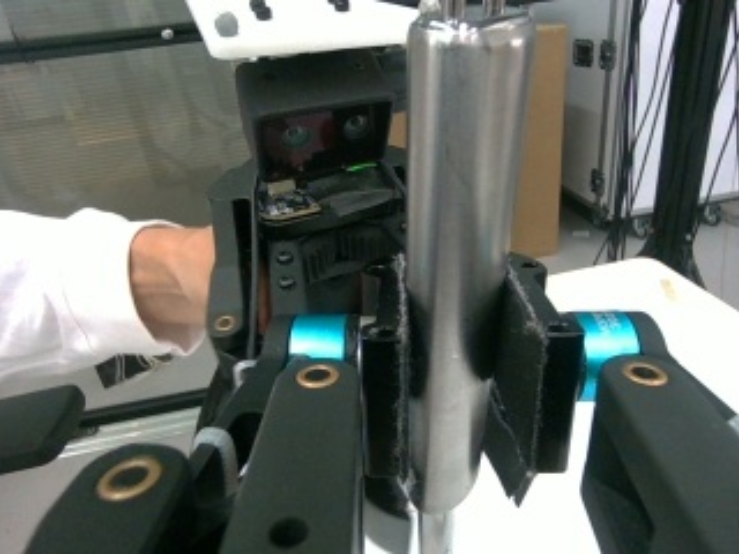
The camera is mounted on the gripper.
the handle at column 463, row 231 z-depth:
3.2 inches.
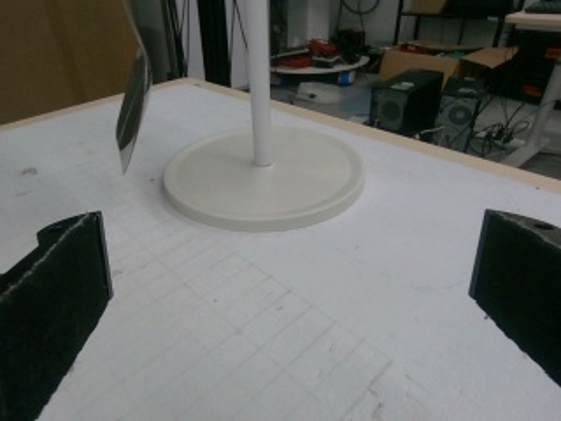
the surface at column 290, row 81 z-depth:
117.2 inches.
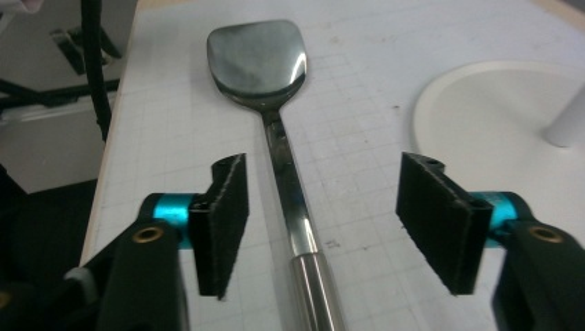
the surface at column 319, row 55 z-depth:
13.1 inches.
